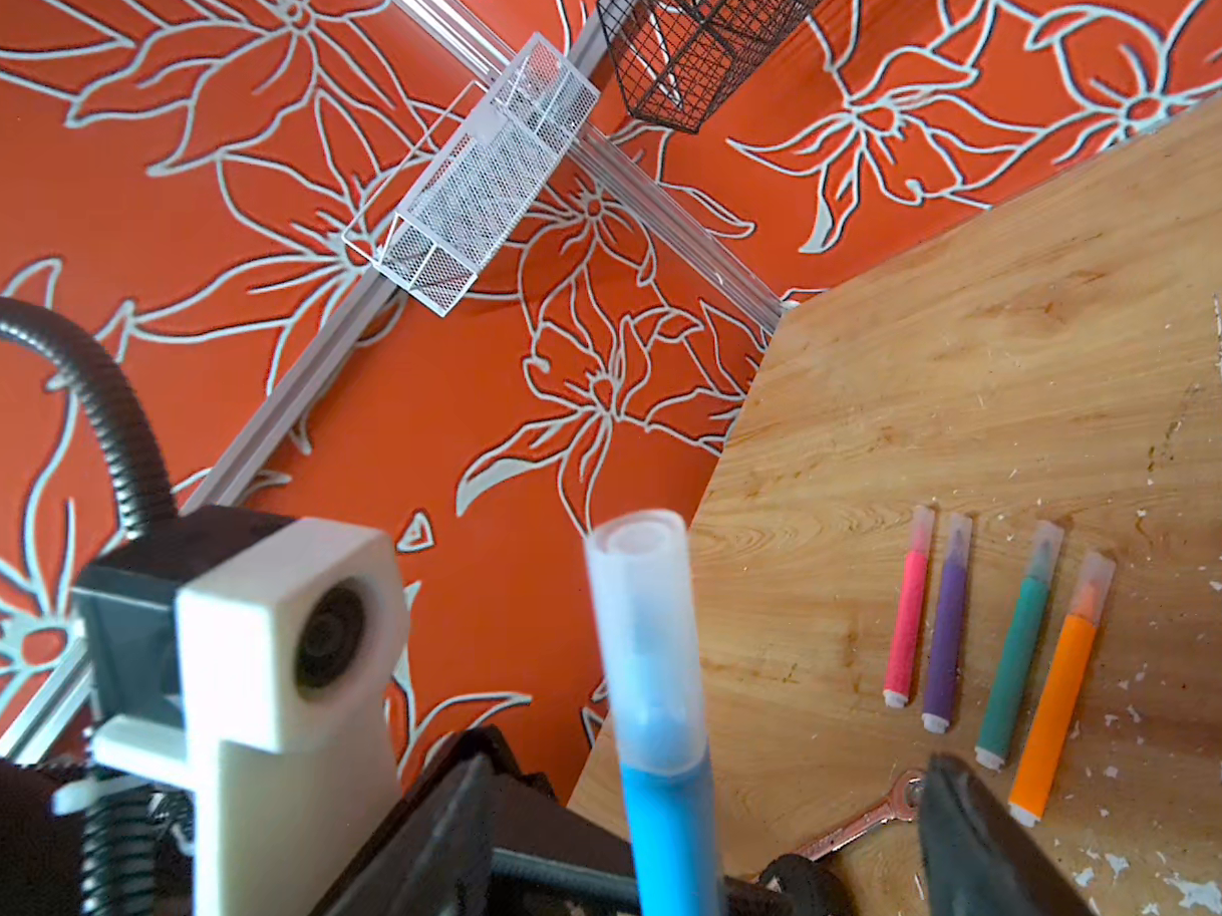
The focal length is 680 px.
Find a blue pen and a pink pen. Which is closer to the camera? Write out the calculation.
Blue pen: at (634, 549), depth ≈ 9.7 cm
Pink pen: at (902, 662), depth ≈ 42.9 cm
Depths: 9.7 < 42.9
Closer: blue pen
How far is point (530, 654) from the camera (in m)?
0.729
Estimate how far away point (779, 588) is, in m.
0.596
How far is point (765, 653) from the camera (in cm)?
56.0
